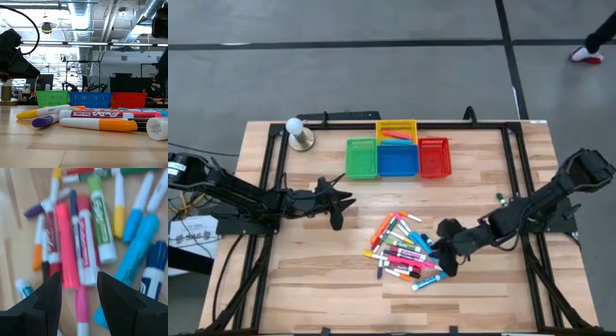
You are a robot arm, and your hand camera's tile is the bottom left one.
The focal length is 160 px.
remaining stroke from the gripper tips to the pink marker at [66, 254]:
7.7 cm.
